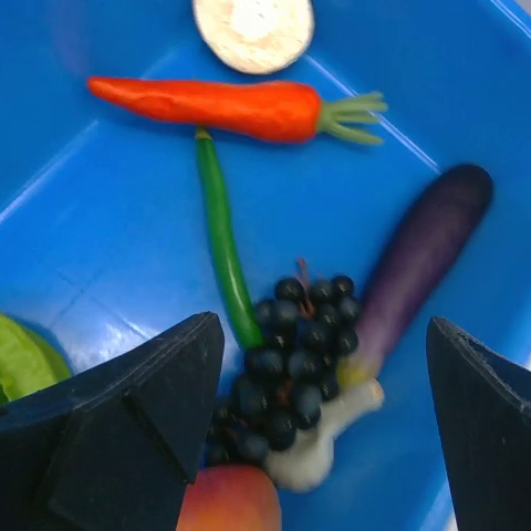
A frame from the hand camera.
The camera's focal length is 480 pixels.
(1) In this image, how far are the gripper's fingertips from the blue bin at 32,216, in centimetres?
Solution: I'd put it at 23.3 cm.
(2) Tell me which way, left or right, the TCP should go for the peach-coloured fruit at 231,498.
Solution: Left, no doubt.
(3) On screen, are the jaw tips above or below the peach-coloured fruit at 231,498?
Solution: The jaw tips appear above the peach-coloured fruit at 231,498 in the camera image.
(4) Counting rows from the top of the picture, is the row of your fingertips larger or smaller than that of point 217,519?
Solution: The row number is smaller for the fingertips.
